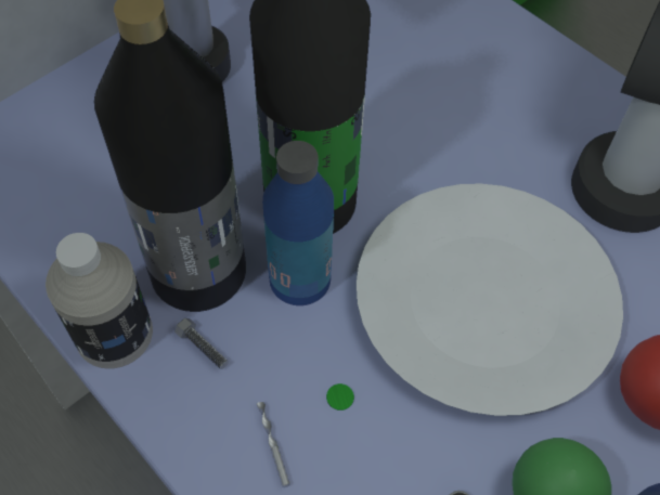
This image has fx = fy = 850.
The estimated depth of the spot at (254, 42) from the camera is 0.609 m.
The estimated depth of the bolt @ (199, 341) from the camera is 0.714 m.
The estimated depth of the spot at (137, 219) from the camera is 0.636 m.
